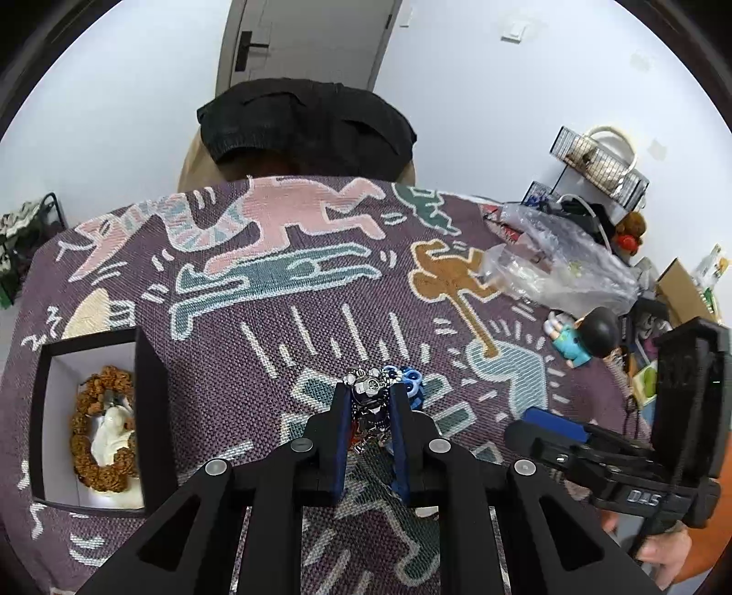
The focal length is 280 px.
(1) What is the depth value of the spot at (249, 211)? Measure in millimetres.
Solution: Around 318 millimetres
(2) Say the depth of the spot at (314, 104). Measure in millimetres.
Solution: Around 450 millimetres
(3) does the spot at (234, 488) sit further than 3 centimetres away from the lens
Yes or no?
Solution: Yes
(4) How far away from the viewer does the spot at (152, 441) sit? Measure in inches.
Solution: Around 4.5 inches
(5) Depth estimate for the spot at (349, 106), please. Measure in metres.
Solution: Around 0.476 metres
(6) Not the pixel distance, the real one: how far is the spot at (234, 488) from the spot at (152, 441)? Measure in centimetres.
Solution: Around 10.3 centimetres
